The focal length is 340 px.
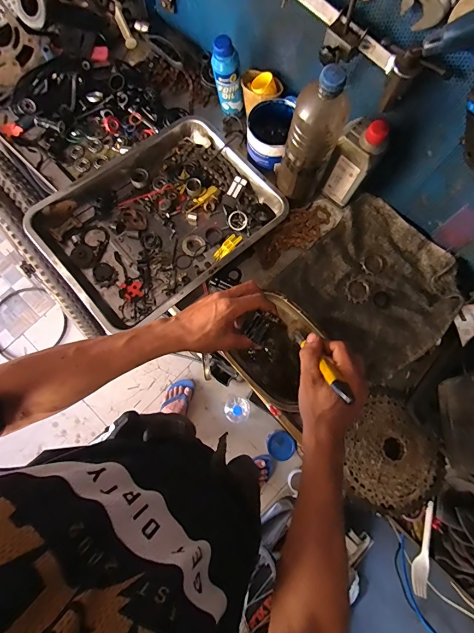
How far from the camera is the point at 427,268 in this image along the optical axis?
2.128ft

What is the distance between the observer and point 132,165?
2.186 ft

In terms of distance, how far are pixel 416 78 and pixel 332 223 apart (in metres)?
0.260

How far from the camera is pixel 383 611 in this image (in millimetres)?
800

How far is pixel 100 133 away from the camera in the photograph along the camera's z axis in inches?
27.62

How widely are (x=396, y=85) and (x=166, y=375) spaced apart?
1.228m

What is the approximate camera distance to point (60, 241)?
619 mm

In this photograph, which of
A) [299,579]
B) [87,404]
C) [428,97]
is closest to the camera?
[299,579]

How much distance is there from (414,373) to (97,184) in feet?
2.215

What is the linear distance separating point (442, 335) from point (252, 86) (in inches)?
21.85

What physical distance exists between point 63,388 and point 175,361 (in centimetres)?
103.7

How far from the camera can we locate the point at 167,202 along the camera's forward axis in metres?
0.653

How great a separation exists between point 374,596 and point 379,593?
0.046ft

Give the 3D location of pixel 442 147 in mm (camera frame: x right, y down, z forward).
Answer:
(302, -248, 506)

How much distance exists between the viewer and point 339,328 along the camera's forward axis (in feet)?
2.020

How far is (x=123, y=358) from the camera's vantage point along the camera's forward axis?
438mm

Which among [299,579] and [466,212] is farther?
[466,212]

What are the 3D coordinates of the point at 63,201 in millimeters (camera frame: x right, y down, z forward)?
(-305, -201, 605)

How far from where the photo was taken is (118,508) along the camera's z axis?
29.9cm

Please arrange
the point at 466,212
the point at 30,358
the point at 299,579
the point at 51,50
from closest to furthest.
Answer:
the point at 299,579 < the point at 30,358 < the point at 466,212 < the point at 51,50

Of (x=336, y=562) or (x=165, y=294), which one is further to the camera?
(x=165, y=294)

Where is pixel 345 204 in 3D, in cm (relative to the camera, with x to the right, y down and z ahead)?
(21.0, -21.6, 66.6)

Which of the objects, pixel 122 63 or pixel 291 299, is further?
pixel 122 63
